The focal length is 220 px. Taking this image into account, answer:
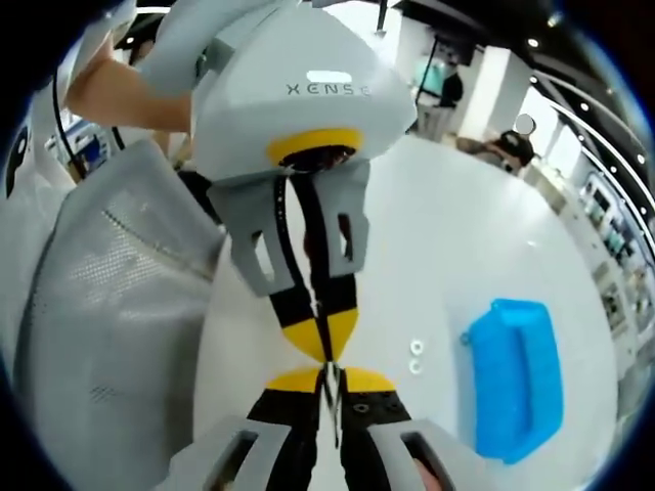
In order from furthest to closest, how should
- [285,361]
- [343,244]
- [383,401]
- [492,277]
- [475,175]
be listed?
[475,175] → [492,277] → [285,361] → [343,244] → [383,401]

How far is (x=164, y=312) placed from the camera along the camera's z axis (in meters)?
0.174

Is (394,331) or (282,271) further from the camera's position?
(394,331)

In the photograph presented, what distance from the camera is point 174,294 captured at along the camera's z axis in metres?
0.189

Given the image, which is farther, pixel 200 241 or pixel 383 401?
pixel 200 241

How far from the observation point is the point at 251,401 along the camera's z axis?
14.5 cm

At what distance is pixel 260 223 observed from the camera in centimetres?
10.3

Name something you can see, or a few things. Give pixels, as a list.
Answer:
- blue container [517,380]

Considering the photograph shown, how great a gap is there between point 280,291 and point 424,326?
0.163 meters

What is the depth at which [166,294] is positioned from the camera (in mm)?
184

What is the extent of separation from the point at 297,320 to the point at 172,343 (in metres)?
0.150

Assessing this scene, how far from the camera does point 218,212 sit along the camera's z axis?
95 mm

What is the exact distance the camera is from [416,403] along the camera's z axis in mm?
157

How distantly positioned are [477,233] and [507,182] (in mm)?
506

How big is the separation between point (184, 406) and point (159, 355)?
0.186 ft

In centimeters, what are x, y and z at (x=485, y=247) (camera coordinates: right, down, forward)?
(26.5, -2.5, 30.1)

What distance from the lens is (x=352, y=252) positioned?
12.2 cm

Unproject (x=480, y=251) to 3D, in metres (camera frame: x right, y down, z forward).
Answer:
(0.244, -0.017, 0.292)
